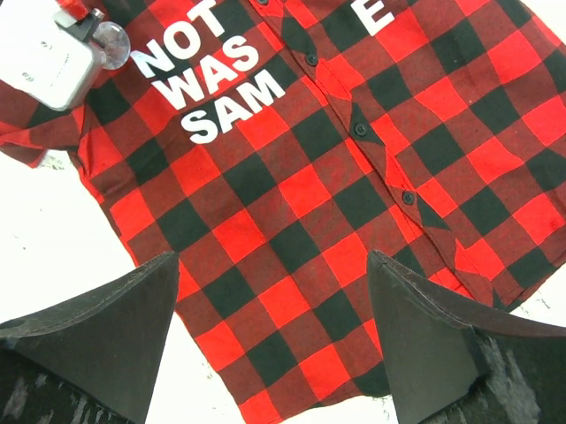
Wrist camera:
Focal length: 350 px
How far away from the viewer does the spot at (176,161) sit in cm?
It's about 33.0 cm away.
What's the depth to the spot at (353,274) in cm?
Roughly 33.9 cm.
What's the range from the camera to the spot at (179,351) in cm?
Maybe 33.8 cm.
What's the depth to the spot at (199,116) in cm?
33.7 cm or so.
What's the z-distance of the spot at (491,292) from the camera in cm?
33.5 cm, roughly.
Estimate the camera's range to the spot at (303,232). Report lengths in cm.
33.9 cm, roughly.
